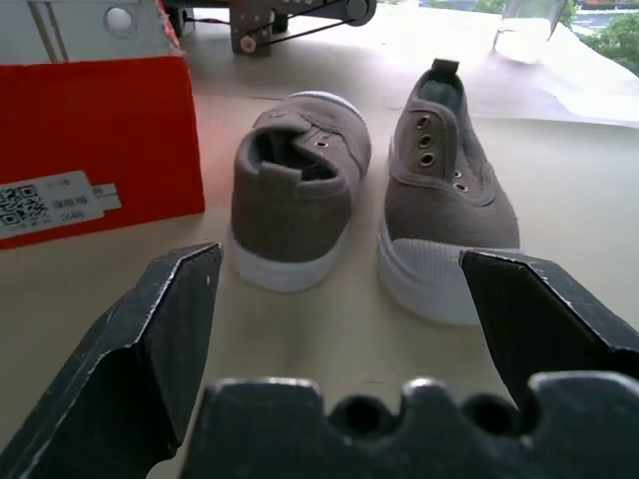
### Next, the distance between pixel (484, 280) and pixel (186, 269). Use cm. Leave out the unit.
6.7

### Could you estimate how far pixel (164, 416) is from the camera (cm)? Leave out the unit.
6.3

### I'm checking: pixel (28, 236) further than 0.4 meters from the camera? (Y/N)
N

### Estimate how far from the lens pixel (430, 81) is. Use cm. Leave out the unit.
25.8

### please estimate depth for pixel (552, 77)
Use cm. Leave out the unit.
46.4

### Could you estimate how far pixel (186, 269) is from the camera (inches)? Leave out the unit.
3.0

